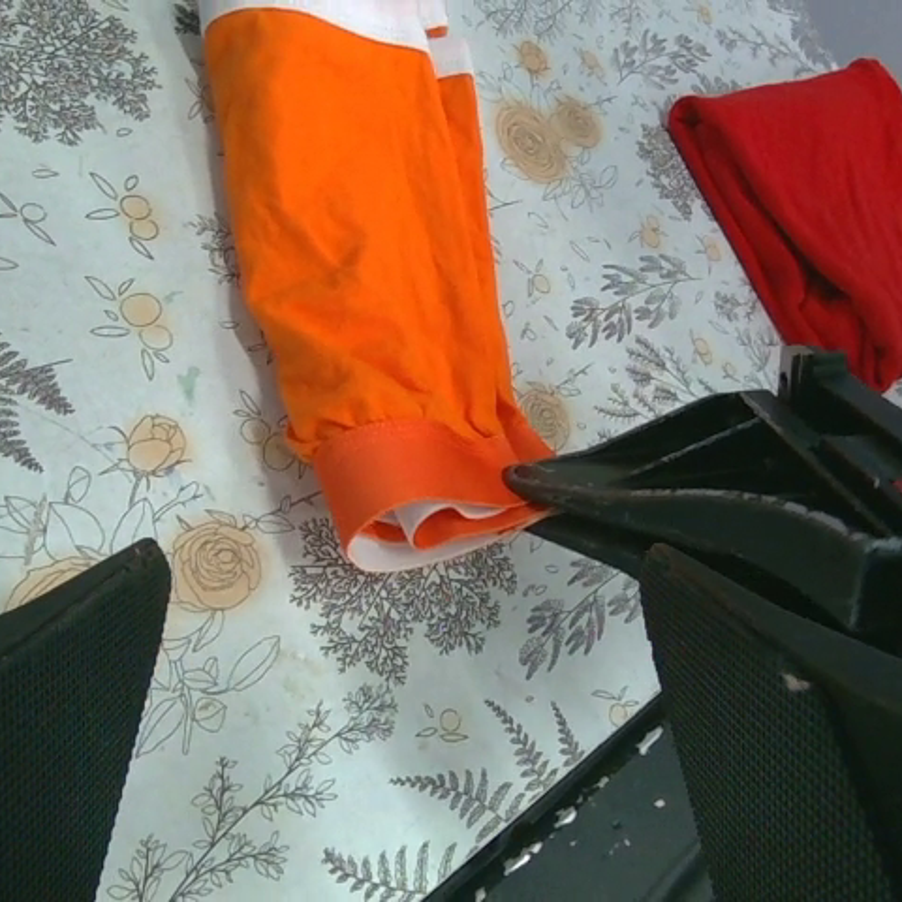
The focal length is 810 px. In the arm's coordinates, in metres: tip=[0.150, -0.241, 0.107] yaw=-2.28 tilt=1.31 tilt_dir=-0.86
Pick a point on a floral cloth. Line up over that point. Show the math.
Floral cloth: pixel (14, 414)
Spot straight below the gripper: (230, 645)
Error right in the image ≈ -0.067 m
Error up in the image ≈ 0.056 m
Image right, in the arm's axes = (cos(yaw), sin(yaw)) = (cos(-2.28), sin(-2.28)) = (-0.651, -0.759)
Image up, in the arm's axes = (-sin(yaw), cos(yaw)) = (0.759, -0.651)
Move = error right × image right + error up × image up = -0.067 × (-0.651, -0.759) + 0.056 × (0.759, -0.651) = (0.086, 0.014) m
New position = tip + move = (0.150, -0.241) + (0.086, 0.014) = (0.236, -0.227) m
Distance to move = √(0.086² + 0.014²) = 0.087 m
Lined up to begin with (within 0.02 m)? 0.087 ≥ 0.02, so no
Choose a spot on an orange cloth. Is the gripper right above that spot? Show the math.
Orange cloth: pixel (341, 93)
Spot straight below the gripper: (230, 645)
Error right in the image ≈ 0.010 m
Error up in the image ≈ 0.182 m
Image right, in the arm's axes = (cos(yaw), sin(yaw)) = (cos(-2.28), sin(-2.28)) = (-0.651, -0.759)
Image up, in the arm's axes = (-sin(yaw), cos(yaw)) = (0.759, -0.651)
Move = error right × image right + error up × image up = 0.010 × (-0.651, -0.759) + 0.182 × (0.759, -0.651) = (0.132, -0.126) m
New position = tip + move = (0.150, -0.241) + (0.132, -0.126) = (0.282, -0.367) m
Distance to move = √(0.132² + (-0.126)²) = 0.182 m
Lined up (within 0.02 m)? 0.182 ≥ 0.02, so no
